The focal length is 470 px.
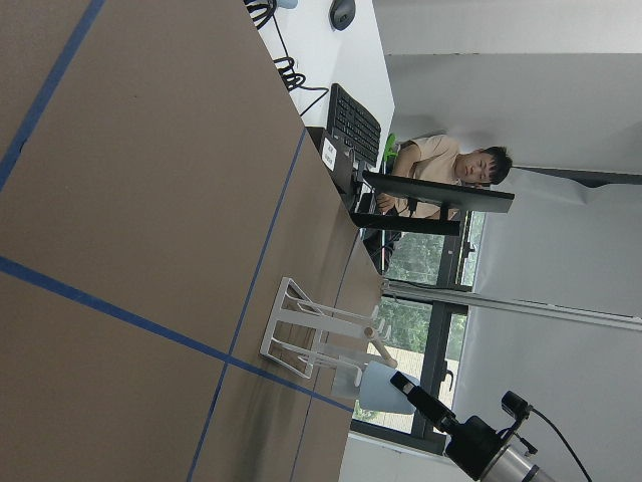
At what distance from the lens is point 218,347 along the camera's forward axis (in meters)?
0.624

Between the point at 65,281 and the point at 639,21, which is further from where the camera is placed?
the point at 639,21

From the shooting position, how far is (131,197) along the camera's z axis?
17.58 inches

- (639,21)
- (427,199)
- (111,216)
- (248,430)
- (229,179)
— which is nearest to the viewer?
(111,216)

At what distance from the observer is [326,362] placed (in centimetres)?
75.5

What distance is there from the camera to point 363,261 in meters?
1.234

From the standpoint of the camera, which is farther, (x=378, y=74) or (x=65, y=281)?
(x=378, y=74)

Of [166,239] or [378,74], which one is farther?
[378,74]

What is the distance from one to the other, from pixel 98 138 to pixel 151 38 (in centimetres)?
11.6

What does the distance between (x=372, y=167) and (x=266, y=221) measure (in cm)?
87.5

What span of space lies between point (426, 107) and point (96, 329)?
242.7cm

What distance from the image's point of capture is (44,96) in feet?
1.152

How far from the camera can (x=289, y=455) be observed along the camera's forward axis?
91.7 centimetres

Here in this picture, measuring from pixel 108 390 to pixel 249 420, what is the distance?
13.02 inches

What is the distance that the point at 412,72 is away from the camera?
2.341m

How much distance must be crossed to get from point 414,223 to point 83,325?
942 millimetres

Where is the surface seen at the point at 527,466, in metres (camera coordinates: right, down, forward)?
(0.276, 0.299, 0.625)

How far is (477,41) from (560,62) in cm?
37.0

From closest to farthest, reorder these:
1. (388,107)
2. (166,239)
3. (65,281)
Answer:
(65,281)
(166,239)
(388,107)

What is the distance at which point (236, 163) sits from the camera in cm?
60.6

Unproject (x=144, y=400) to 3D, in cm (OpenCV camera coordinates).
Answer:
(-18.9, 16.8, 50.0)

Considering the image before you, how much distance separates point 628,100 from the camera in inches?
84.55

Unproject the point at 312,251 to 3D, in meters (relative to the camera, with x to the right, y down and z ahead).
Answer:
(-0.017, 0.015, 0.894)
